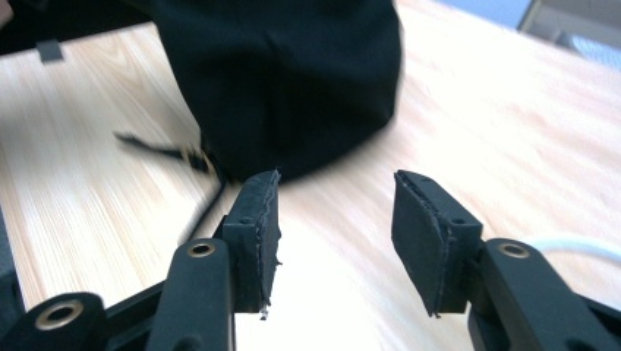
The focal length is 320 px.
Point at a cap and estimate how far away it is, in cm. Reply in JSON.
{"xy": [286, 81], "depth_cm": 19.6}
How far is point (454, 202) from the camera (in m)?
0.081
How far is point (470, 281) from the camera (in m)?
0.073
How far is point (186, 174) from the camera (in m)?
0.239
